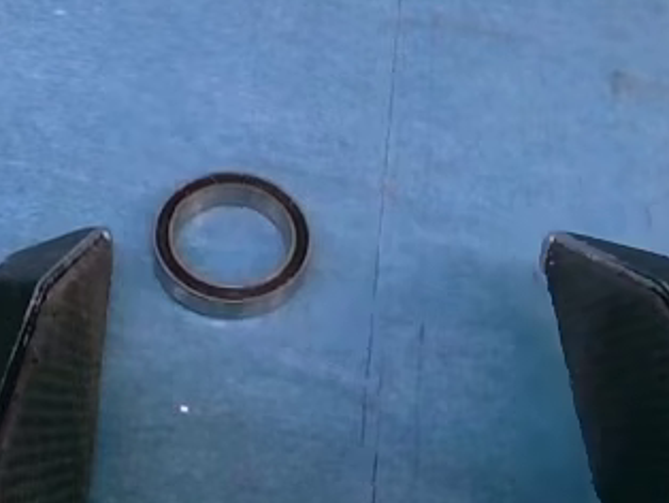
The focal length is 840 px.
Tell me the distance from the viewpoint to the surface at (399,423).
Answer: ~102 millimetres
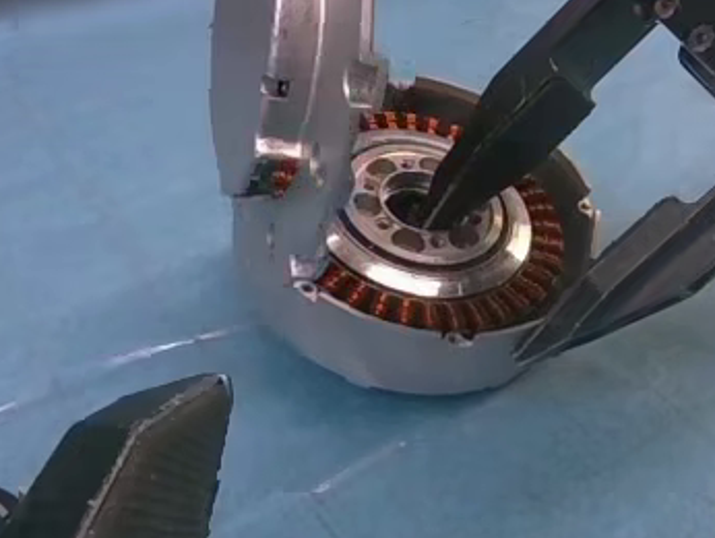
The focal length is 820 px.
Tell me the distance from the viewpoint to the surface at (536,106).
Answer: ~188 millimetres
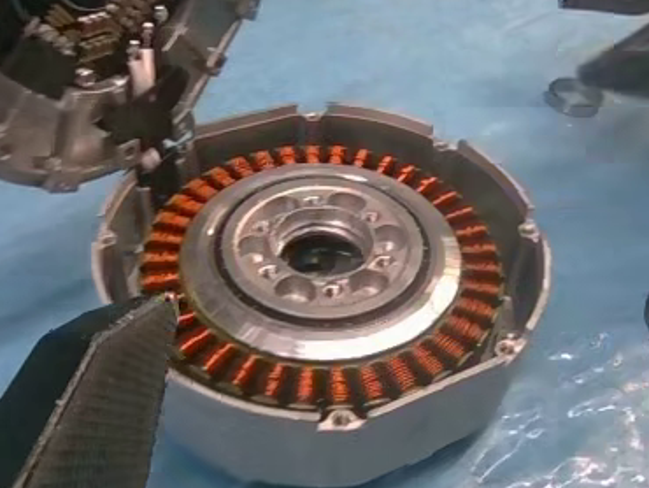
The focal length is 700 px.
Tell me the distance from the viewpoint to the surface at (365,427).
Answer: ~113 millimetres
